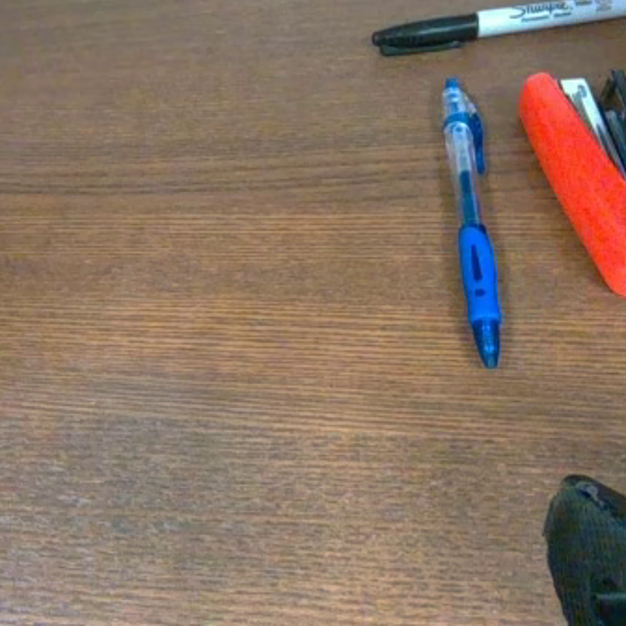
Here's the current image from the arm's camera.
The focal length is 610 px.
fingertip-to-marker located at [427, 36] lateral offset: 3 inches right.
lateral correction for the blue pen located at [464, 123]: Right.
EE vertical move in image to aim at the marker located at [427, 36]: Up.
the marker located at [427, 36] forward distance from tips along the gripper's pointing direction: 10 inches.
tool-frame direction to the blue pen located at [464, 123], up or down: Up.
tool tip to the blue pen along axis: 8 inches.
